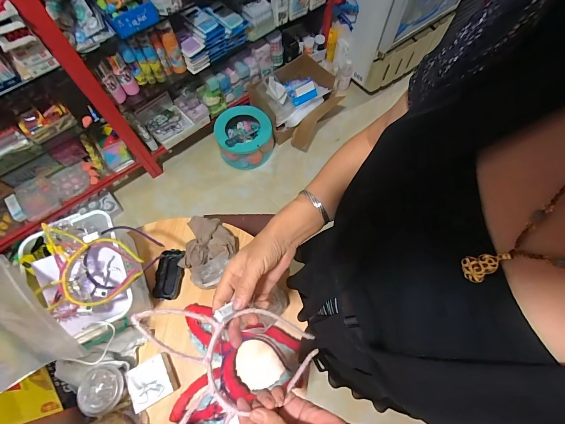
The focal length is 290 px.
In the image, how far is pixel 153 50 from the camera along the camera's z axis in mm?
1080

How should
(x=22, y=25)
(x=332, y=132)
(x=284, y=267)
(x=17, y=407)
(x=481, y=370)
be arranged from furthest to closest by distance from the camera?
(x=332, y=132)
(x=22, y=25)
(x=17, y=407)
(x=284, y=267)
(x=481, y=370)

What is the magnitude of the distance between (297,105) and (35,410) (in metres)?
1.438

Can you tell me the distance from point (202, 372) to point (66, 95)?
45.44 inches

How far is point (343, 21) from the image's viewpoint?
5.070 feet

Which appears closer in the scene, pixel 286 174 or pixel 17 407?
pixel 17 407

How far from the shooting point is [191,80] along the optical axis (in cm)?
140.7

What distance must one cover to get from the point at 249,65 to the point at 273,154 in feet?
1.487

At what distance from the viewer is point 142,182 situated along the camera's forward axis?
1.496 m

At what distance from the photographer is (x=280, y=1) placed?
122.3cm

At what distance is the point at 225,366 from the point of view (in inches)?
22.00

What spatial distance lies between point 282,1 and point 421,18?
0.744 m

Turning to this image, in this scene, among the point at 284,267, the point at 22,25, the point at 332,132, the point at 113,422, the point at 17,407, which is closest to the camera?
the point at 284,267

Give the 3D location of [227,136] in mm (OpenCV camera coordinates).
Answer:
(-279, -387, 1478)

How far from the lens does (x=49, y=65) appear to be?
869 millimetres

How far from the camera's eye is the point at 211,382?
31.6 centimetres

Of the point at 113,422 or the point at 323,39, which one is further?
the point at 323,39

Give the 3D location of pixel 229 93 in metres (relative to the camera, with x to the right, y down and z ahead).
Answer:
(-0.267, -0.594, 1.456)

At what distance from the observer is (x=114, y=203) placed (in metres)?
1.425

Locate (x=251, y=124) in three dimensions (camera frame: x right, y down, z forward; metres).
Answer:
(-0.171, -0.476, 1.587)

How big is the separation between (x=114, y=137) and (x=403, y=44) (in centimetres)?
151.9

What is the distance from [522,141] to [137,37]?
1198 millimetres

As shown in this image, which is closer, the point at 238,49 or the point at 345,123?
the point at 238,49
